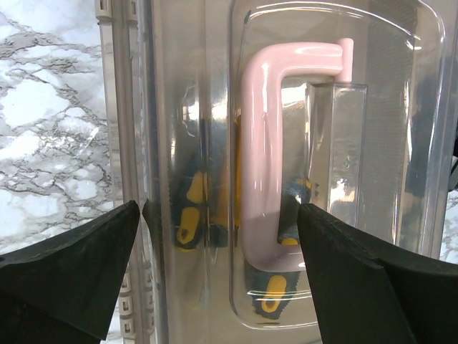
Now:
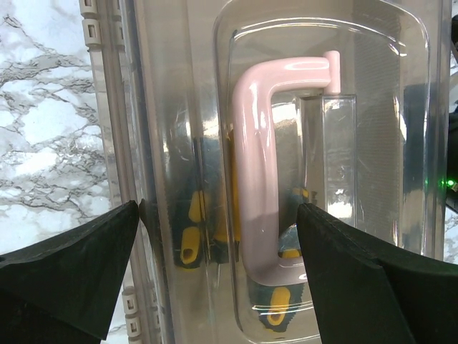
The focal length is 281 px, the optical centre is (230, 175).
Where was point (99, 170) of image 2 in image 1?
[84, 153]
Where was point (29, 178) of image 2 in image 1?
[12, 163]
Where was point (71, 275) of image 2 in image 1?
on the gripper
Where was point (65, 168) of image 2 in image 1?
[49, 152]
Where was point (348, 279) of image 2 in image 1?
on the gripper
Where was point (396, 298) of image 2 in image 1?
on the gripper
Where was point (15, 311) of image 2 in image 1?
on the gripper
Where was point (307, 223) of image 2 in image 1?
on the gripper
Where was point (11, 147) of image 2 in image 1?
out of view
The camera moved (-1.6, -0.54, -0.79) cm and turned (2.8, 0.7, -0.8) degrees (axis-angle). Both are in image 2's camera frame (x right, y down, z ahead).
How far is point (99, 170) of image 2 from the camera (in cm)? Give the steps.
Same point in image 1: (84, 153)
Lens distortion: small
Without the rotation = (84, 153) rotated by (-2.8, -0.7, 0.8) degrees = (80, 165)
Parallax in x = 80 - 99 = -19 px
Pixels from centre = 80 - 230 = -150 px
Depth = (focal length × move right - pixels from centre × move ahead) / parallax = (281 × (-1.6) - (-150) × (-0.79)) / (-19) = (-449.6 - 118.5) / (-19) = -568.1 / (-19) = 29.9 cm
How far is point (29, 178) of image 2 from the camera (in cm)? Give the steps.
Same point in image 1: (12, 163)
Lens distortion: small
Without the rotation = (12, 163) rotated by (-2.8, -0.7, 0.8) degrees = (7, 174)
Parallax in x = 7 - 29 = -22 px
Pixels from centre = 7 - 230 = -223 px
Depth = (focal length × move right - pixels from centre × move ahead) / parallax = (281 × (-1.6) - (-223) × (-0.79)) / (-22) = (-449.6 - 176.17) / (-22) = -625.77 / (-22) = 28.4 cm
